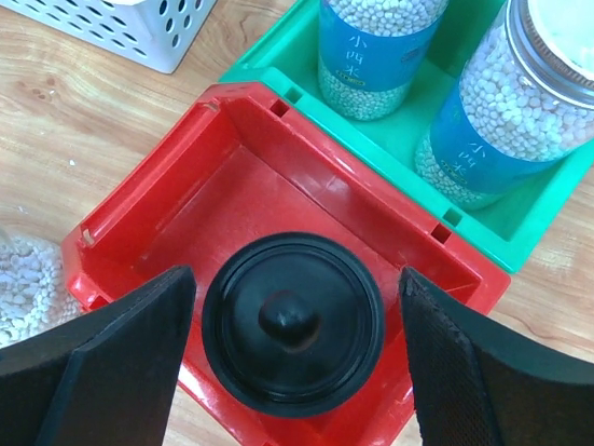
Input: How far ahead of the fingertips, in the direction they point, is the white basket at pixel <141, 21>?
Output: approximately 14.6 centimeters
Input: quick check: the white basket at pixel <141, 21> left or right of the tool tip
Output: left
